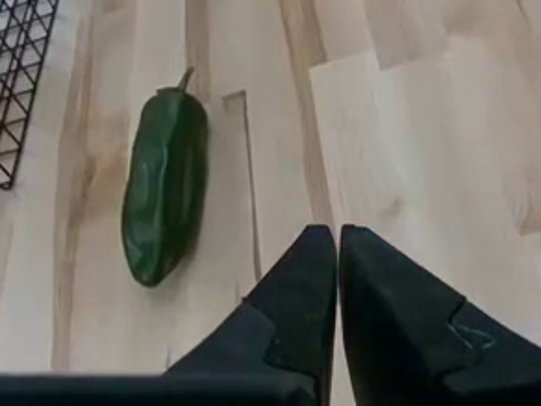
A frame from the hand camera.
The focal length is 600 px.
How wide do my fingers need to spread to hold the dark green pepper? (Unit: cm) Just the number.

4.5

